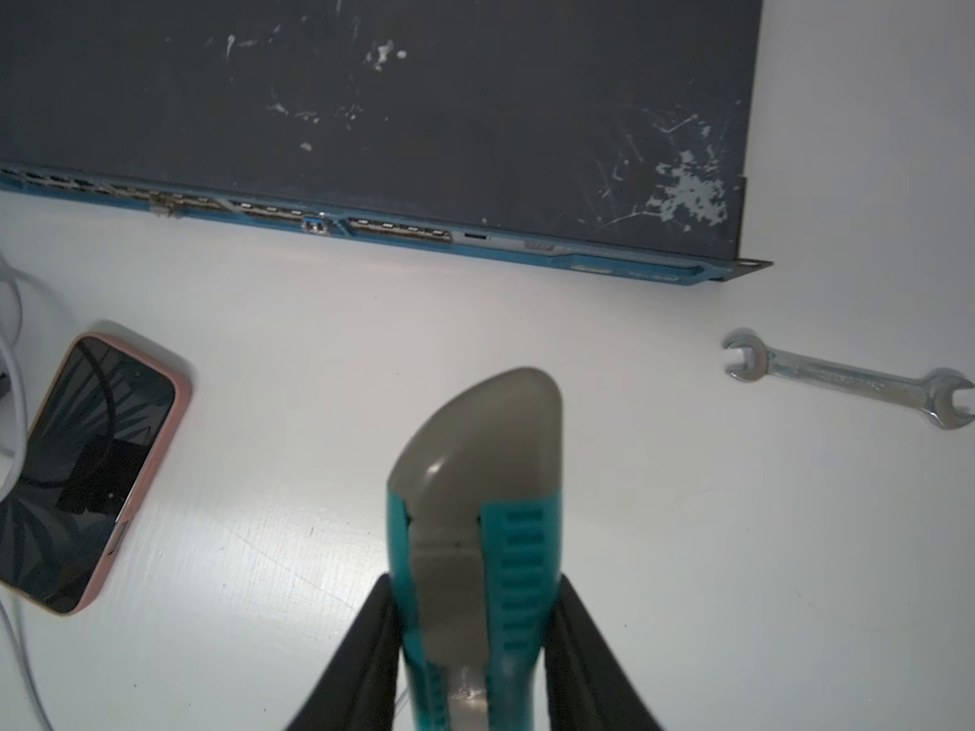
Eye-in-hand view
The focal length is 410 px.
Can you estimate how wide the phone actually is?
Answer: roughly 0.074m
